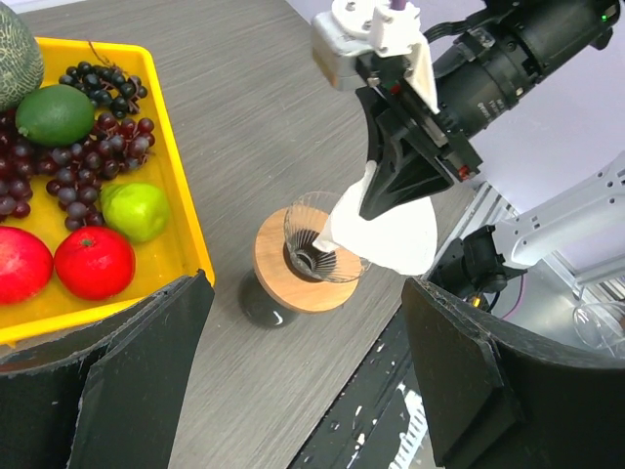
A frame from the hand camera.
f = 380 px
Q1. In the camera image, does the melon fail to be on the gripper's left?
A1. No.

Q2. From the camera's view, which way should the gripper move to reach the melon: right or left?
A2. Left.

